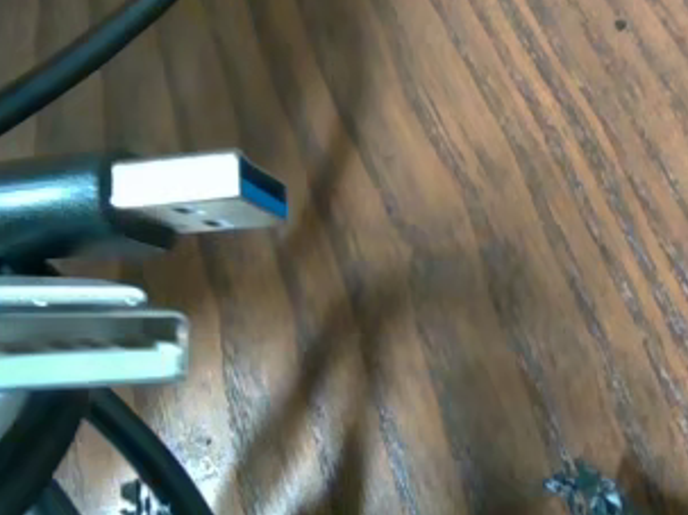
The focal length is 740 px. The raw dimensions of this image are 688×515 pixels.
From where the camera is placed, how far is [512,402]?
0.346 ft

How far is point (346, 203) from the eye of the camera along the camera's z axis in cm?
12.5

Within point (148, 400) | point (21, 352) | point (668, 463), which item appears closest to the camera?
point (21, 352)

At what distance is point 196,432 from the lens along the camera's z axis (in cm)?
11.6

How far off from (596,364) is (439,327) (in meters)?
0.024

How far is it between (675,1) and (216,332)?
0.095 m

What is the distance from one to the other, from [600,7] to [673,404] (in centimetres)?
6.9

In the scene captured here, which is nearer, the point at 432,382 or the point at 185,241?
the point at 432,382

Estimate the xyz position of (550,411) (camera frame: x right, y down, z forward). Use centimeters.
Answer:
(3.0, 2.2, 10.3)

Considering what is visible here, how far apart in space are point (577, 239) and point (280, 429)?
0.054 metres

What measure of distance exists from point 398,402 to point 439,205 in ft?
0.108

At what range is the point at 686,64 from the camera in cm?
11.9

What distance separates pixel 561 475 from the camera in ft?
0.326

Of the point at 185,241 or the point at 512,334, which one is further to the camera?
the point at 185,241

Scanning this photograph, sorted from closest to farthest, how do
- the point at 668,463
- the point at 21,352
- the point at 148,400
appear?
1. the point at 21,352
2. the point at 668,463
3. the point at 148,400

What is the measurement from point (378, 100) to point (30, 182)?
69 mm

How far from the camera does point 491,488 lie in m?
0.102

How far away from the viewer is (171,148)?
0.139 metres

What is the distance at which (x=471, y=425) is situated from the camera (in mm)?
106

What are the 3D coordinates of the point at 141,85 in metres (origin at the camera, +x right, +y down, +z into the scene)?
(-0.039, -0.033, 0.147)

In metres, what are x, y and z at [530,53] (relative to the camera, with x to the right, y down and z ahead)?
(0.032, -0.035, 0.127)

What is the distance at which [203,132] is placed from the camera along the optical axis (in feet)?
0.454

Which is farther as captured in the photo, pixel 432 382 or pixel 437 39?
pixel 437 39
